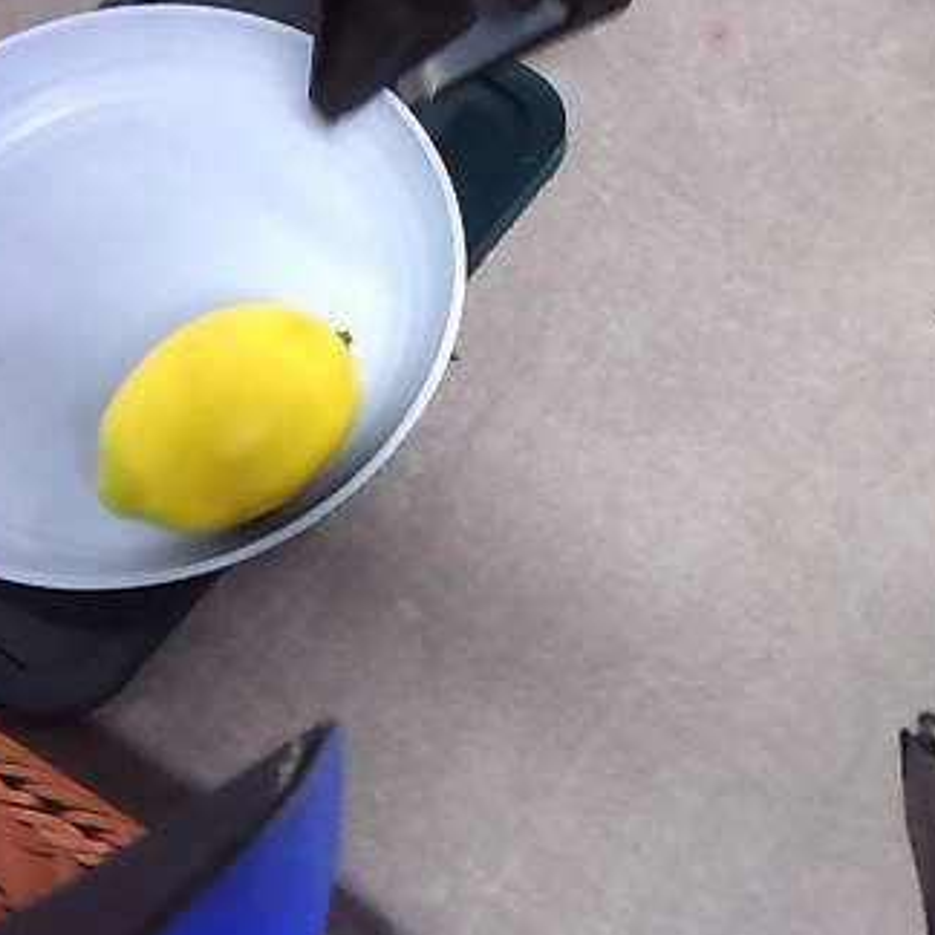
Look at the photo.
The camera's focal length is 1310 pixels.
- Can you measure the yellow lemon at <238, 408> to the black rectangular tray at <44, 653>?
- Somewhere around 10.0 centimeters.
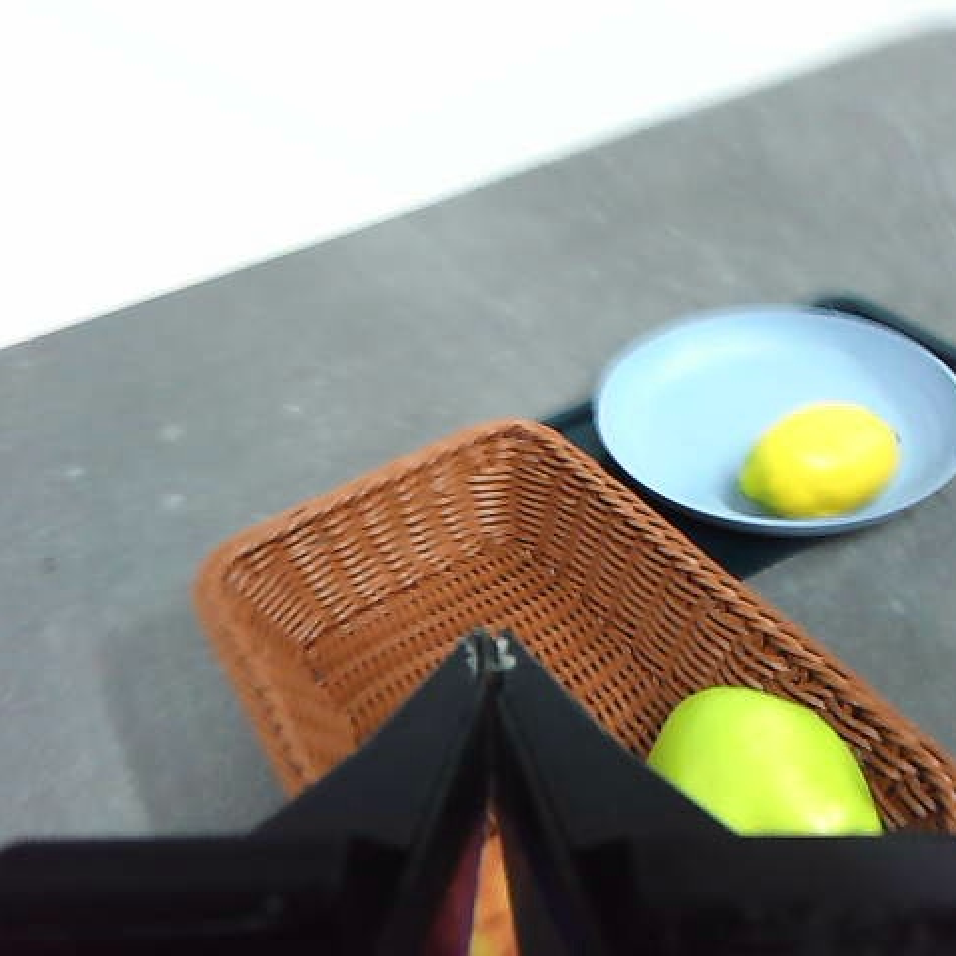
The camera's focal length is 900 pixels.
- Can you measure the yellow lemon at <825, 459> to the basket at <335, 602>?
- Somewhere around 25.2 centimeters.
